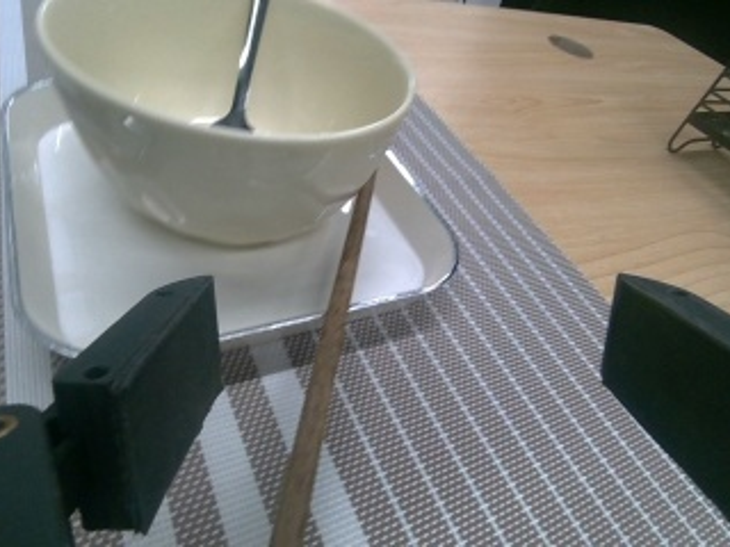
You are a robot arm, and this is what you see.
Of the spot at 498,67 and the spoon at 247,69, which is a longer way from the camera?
spot at 498,67
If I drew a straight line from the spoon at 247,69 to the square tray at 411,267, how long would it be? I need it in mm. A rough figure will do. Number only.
104
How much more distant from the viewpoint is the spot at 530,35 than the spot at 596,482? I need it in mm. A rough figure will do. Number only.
323
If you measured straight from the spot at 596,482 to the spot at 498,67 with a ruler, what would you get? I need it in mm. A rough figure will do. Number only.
339
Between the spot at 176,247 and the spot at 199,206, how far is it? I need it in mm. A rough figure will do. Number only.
37
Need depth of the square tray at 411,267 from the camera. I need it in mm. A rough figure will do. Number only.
207
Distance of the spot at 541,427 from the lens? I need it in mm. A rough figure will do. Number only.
173
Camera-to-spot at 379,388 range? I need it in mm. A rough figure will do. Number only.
166
